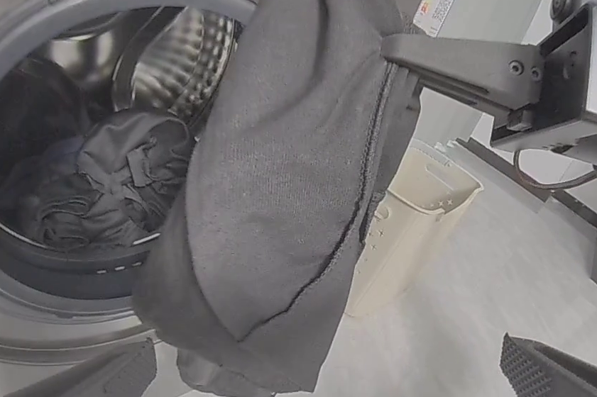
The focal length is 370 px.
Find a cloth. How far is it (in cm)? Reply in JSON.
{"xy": [247, 274], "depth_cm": 15.0}
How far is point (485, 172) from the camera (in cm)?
231.9
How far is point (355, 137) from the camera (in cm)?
16.0
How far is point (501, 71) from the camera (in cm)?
15.4
